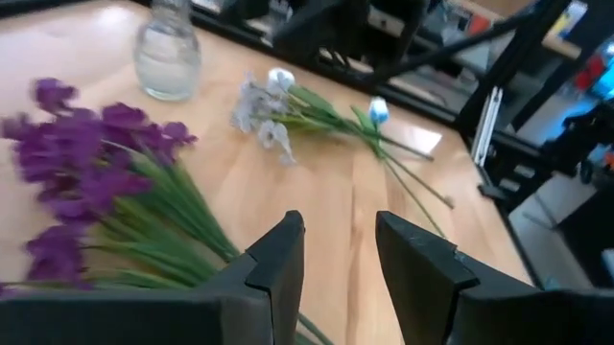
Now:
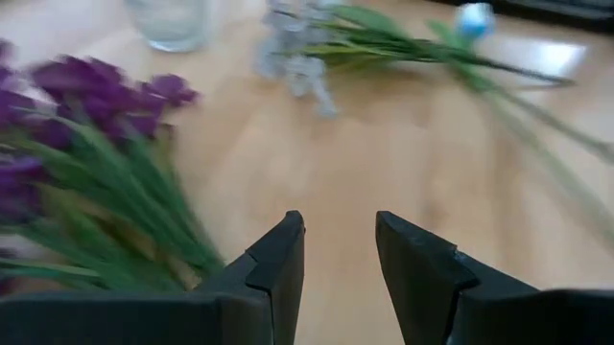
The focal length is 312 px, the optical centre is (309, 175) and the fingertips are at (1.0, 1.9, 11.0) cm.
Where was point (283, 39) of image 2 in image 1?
[253, 105]
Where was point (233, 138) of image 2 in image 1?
[224, 173]
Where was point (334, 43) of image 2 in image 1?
[291, 114]
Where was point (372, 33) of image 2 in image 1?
[316, 110]
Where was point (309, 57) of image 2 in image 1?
[276, 123]
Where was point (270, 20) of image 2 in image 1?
[247, 91]
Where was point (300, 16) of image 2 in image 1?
[271, 93]
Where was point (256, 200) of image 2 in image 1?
[246, 217]
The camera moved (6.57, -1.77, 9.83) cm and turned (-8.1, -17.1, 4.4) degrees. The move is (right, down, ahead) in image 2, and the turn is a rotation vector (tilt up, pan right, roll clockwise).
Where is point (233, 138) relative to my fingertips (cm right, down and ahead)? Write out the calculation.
In image 1: (224, 173)
Lens distortion: small
Corrected for the turn = (224, 173) rotated by (8.1, 17.1, -4.4) degrees = (317, 132)
Shift in x = 317 - 233 = 84 px
Pixels from centre = 317 - 309 = 8 px
Depth = (focal length * move right - pixels from centre * move ahead) / shift = (312 * 6.57 - 8 * 9.83) / 84 = (2049.84 - 78.64) / 84 = 1971.2 / 84 = 23.5 cm
Right of the camera = (x - centre x) * depth / focal length = (233 - 309) * 23.5 / 312 = -5.7 cm
Down from the camera = (y - centre y) * depth / focal length = (138 - 175) * 23.5 / 312 = -2.8 cm
Offset = (right, down, depth) - fingertips = (-5.7, -2.8, 23.5) - (1.0, 1.9, 11.0) = (-6.7, -4.7, 12.5) cm
Would the fingertips close on that exact spot? no
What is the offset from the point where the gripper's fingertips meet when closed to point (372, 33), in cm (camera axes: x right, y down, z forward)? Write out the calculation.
In image 1: (316, 110)
Lens distortion: small
Corrected for the turn = (316, 110) rotated by (8.1, 17.1, -4.4) degrees = (408, 53)
Shift in x = 408 - 372 = 36 px
Pixels from centre = 408 - 309 = 99 px
Depth = (focal length * move right - pixels from centre * move ahead) / shift = (312 * 6.57 - 99 * 9.83) / 36 = (2049.84 - 973.17) / 36 = 1076.67 / 36 = 29.9 cm
Right of the camera ≈ 6.1 cm
Down from the camera ≈ -13.9 cm
Offset = (right, down, depth) - fingertips = (6.1, -13.9, 29.9) - (1.0, 1.9, 11.0) = (5.1, -15.8, 18.9) cm
Would the fingertips close on that exact spot? no
